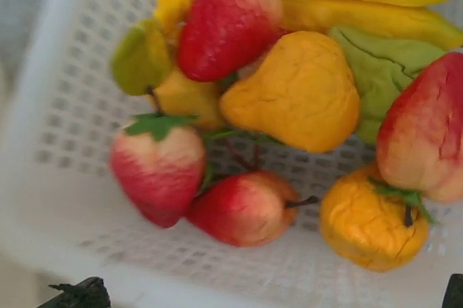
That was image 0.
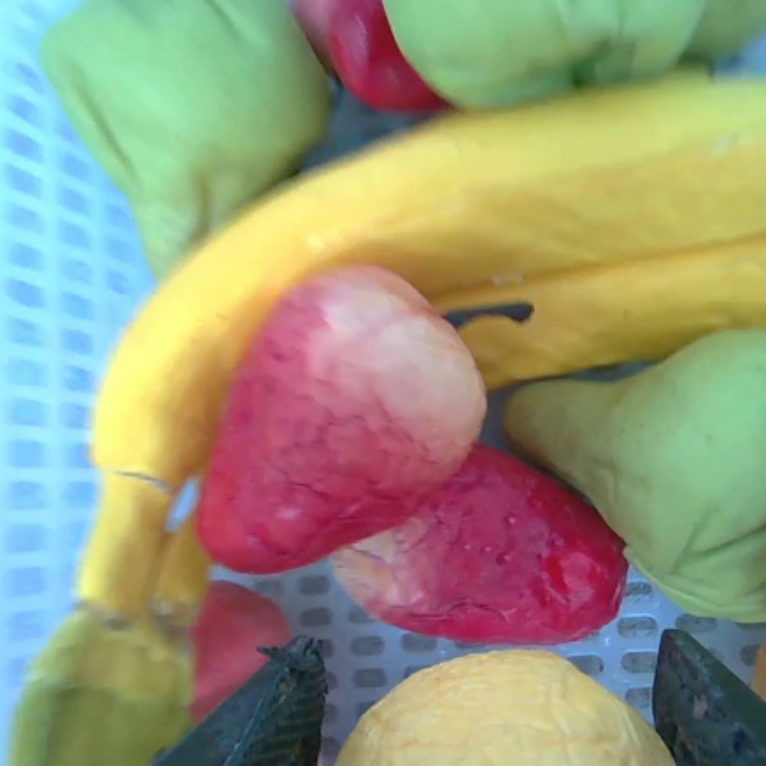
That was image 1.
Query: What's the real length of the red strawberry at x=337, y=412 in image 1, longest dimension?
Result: 6.9 centimetres
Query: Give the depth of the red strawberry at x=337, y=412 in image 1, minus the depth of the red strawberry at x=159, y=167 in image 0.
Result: -7.1 centimetres
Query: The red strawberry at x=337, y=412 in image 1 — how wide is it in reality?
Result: 4.5 centimetres
